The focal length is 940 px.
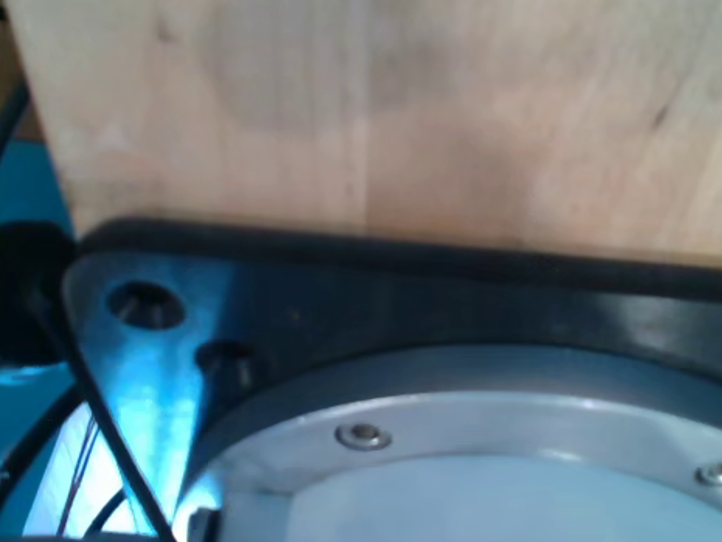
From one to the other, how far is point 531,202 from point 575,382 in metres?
0.025

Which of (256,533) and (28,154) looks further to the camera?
(28,154)

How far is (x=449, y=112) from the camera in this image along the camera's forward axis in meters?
0.117

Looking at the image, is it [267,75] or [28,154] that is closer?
[267,75]

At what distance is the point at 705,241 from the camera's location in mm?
129

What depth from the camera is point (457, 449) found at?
141 millimetres

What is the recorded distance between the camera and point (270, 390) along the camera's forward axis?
143 millimetres

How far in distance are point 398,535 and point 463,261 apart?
0.039 m

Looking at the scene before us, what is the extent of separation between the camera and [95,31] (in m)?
0.113

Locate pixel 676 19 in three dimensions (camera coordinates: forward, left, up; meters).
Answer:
(0.104, -0.034, 0.028)

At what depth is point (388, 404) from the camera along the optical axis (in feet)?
0.444

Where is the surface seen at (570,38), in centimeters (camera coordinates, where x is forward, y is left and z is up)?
(10.7, -2.4, 2.6)

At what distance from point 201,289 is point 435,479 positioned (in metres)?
0.044

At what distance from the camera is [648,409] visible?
13.1 centimetres

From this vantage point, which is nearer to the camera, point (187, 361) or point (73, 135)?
point (73, 135)

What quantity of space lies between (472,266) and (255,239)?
1.24 inches

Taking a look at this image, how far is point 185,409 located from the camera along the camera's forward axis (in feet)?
0.537

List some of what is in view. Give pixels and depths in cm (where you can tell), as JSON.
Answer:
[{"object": "thin black wire", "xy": [126, 457]}, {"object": "pale wooden desk", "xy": [406, 41], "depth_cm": 11.0}, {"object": "round metal flange", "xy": [528, 430], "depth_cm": 13.8}, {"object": "black plate", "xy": [483, 284], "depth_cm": 13.3}]
